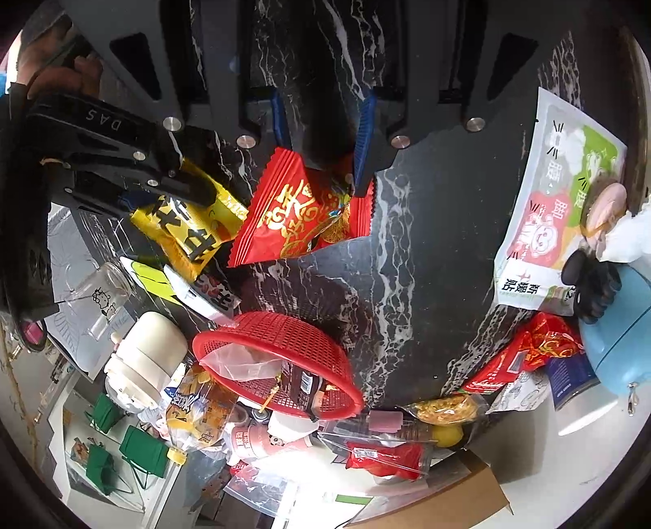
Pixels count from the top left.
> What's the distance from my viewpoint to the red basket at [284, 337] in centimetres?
Looks like 18.7 cm.
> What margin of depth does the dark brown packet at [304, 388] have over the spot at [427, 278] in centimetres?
Roughly 4.1 cm.
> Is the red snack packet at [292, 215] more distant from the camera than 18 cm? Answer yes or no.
no
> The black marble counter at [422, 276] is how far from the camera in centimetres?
Close to 17.0 cm.
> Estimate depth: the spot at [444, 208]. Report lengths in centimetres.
Maybe 13.7 cm.
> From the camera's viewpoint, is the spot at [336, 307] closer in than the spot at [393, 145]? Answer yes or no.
no
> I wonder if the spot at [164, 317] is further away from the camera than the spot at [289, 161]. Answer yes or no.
yes
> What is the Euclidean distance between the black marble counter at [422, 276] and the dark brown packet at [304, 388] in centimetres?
Looks like 14.8 cm.
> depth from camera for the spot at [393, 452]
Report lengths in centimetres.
Looks like 30.4 cm.
